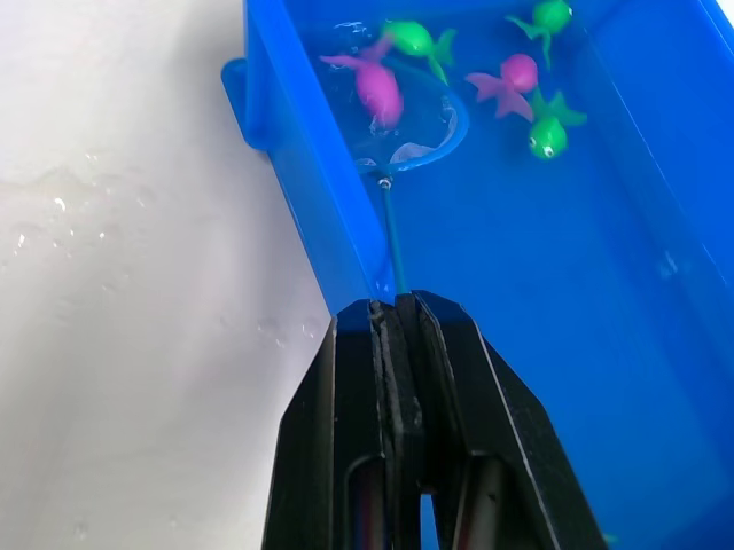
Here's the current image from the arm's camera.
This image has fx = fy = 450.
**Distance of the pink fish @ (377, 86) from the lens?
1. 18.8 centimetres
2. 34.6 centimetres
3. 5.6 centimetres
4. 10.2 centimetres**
1

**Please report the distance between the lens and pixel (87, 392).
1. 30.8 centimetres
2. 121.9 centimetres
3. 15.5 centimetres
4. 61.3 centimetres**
3

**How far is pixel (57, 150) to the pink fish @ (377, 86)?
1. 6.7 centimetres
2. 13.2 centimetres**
2

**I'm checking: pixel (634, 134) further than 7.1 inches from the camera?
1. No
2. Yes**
2

